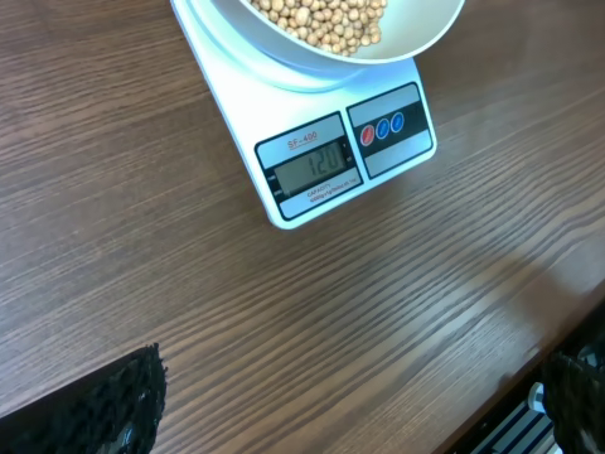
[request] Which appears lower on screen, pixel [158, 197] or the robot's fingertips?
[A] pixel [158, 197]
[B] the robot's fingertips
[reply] B
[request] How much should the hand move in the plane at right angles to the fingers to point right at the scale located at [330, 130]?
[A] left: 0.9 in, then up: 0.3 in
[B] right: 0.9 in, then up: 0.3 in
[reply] A
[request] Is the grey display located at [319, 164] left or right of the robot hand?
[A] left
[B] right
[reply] A
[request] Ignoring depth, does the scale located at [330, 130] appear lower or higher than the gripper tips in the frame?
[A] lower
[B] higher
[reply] B
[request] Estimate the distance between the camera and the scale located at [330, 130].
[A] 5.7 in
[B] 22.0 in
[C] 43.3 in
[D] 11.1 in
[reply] D
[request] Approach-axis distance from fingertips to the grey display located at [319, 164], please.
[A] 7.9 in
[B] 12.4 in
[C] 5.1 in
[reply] A
